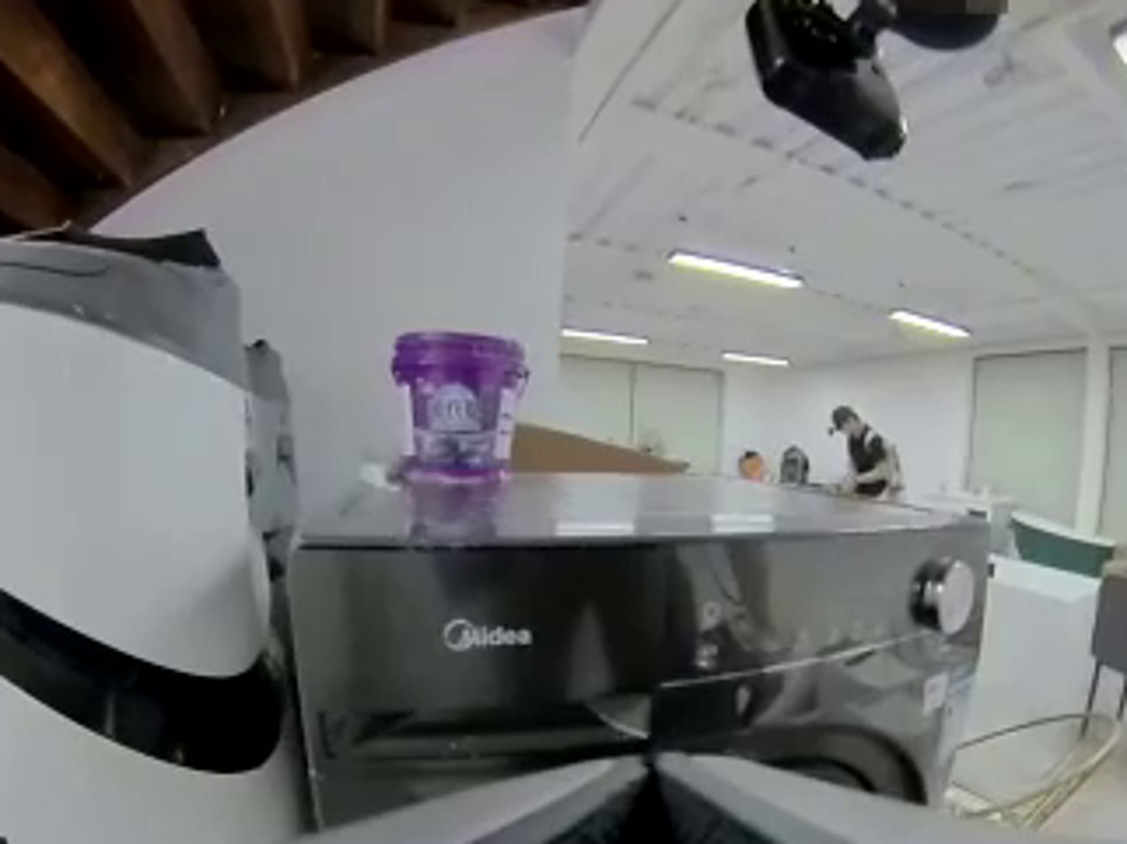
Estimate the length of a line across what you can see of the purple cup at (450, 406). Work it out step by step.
Actual span: about 13.1 cm
Edge pixels: (404, 406), (516, 406)
Apparent span = 516 - 404 = 112 px
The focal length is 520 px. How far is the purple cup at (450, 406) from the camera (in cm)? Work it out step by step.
Depth = focal length * actual span / apparent span = 520 * 13.1 / 112 = 60.8 cm
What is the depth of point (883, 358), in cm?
581.6
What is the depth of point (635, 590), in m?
0.298
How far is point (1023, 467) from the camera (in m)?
4.944
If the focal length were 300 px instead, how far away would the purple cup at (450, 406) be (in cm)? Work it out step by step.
Depth = focal length * actual span / apparent span = 300 * 13.1 / 112 = 35.1 cm
